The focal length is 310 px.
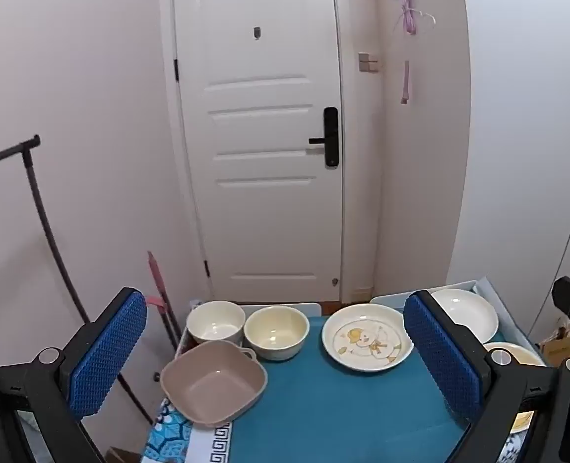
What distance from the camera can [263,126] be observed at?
3.881 ft

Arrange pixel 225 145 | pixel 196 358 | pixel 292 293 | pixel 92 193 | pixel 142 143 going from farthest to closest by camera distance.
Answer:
pixel 292 293, pixel 225 145, pixel 142 143, pixel 92 193, pixel 196 358

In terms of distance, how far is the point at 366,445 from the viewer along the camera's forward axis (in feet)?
1.089

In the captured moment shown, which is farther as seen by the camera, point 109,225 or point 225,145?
point 225,145

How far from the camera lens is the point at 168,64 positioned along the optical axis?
3.432ft

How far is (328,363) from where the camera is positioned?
478 millimetres

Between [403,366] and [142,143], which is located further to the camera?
[142,143]

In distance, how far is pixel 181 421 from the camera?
0.371 meters

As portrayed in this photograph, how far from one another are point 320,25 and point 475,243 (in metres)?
0.972

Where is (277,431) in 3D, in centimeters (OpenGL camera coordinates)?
(-0.8, -29.1, -36.7)

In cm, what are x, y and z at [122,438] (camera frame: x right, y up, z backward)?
(-51.8, -69.3, -70.4)

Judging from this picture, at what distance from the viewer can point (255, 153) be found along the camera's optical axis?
1.237 meters

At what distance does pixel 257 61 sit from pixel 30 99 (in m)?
0.866

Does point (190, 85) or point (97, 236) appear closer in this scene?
point (97, 236)

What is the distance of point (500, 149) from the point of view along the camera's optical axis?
49.7 centimetres

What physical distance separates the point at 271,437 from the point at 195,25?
1340 mm

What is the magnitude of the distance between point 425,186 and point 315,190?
23.42 inches

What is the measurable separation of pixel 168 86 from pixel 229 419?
121.2 cm

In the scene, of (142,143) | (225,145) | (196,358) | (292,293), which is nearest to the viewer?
(196,358)

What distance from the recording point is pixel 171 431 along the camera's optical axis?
0.354m

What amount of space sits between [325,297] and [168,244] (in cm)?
84.8

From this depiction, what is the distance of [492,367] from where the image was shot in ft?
0.196

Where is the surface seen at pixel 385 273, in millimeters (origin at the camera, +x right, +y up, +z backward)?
(442, -188, -1267)
